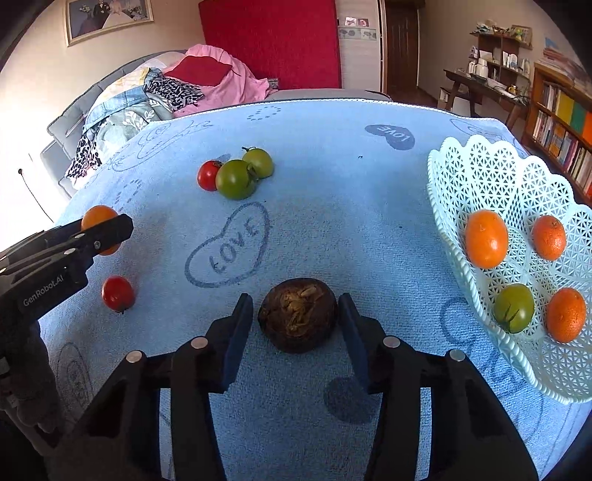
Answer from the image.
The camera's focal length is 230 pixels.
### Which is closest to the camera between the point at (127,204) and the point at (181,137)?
That would be the point at (127,204).

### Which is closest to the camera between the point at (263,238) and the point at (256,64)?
That would be the point at (263,238).

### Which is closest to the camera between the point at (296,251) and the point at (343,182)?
That would be the point at (296,251).

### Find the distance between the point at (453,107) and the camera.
The point at (453,107) sits about 169.8 cm away.

